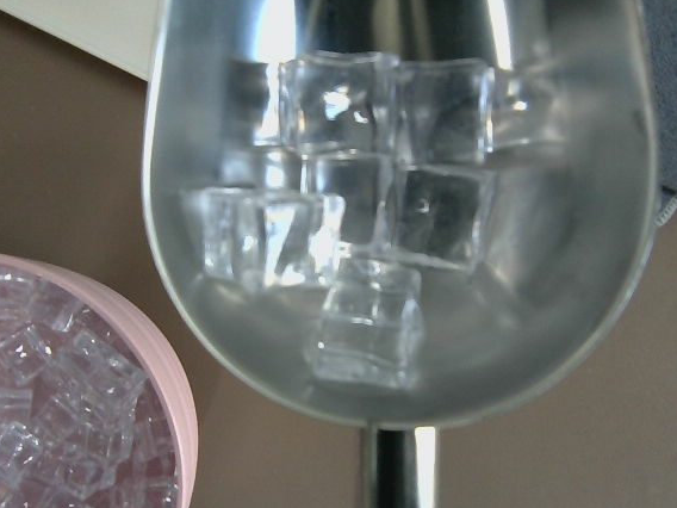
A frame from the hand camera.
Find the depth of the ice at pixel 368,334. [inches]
approx. 3.7 inches
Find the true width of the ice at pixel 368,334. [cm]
approx. 1.8 centimeters
